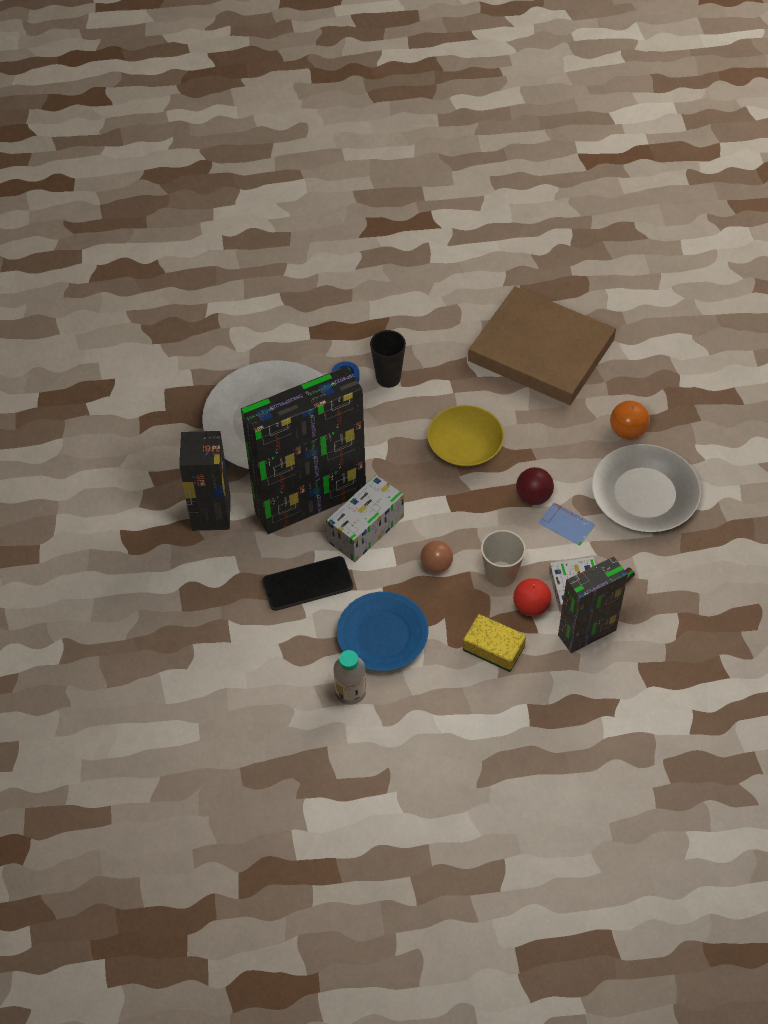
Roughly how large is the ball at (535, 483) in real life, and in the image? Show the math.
Real span ≈ 6.5 cm
Endpoints: (535, 467), (535, 504)
Apparent span = 504 − 467 = 37 px
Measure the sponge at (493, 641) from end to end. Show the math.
Real span ≈ 9.3 cm
Endpoints: (469, 631), (520, 654)
Apparent span = √((520 − 469)² + (654 − 631)²) = 56 px
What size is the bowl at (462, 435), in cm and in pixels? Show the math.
Real span ≈ 13.8 cm
Endpoints: (427, 435), (503, 435)
Apparent span = 503 − 427 = 76 px
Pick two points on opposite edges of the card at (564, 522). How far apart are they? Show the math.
Real span ≈ 8.3 cm
Endpoints: (546, 512), (587, 535)
Apparent span = √((587 − 546)² + (535 − 512)²) = 47 px
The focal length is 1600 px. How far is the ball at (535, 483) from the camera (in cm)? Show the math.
Depth = focal length × real span / apparent span = 1600 × 6.5 / 37 = 281.1 cm
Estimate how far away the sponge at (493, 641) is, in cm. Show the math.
Depth = focal length × real span / apparent span = 1600 × 9.3 / 56 = 265.7 cm
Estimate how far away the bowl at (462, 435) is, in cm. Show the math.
Depth = focal length × real span / apparent span = 1600 × 13.8 / 76 = 290.5 cm
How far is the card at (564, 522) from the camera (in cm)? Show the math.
Depth = focal length × real span / apparent span = 1600 × 8.3 / 47 = 282.6 cm
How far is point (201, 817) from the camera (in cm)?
251.0
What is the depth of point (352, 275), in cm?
316.8
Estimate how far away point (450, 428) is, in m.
2.936
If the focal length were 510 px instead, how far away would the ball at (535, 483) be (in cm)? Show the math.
Depth = focal length × real span / apparent span = 510 × 6.5 / 37 = 89.6 cm
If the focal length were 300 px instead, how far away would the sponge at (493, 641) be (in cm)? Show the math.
Depth = focal length × real span / apparent span = 300 × 9.3 / 56 = 49.8 cm
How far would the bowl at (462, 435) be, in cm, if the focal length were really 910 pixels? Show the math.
Depth = focal length × real span / apparent span = 910 × 13.8 / 76 = 165.2 cm
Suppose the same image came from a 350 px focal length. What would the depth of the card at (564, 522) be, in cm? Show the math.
Depth = focal length × real span / apparent span = 350 × 8.3 / 47 = 61.8 cm
